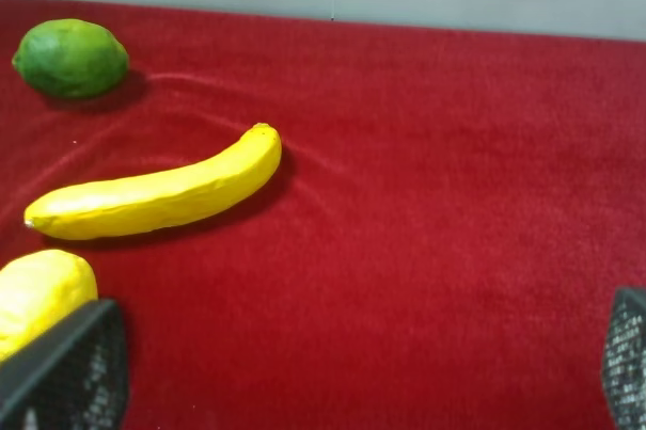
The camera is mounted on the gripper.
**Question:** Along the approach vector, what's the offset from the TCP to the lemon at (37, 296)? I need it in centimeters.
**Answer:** The lemon at (37, 296) is 20.6 cm ahead.

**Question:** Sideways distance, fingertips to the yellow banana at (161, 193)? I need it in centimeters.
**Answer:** Probably 12.5 cm to the left.

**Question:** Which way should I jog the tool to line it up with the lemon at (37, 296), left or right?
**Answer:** Pretty sure it's left.

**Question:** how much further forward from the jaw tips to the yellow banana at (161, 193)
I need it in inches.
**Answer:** Approx. 12.0 in.

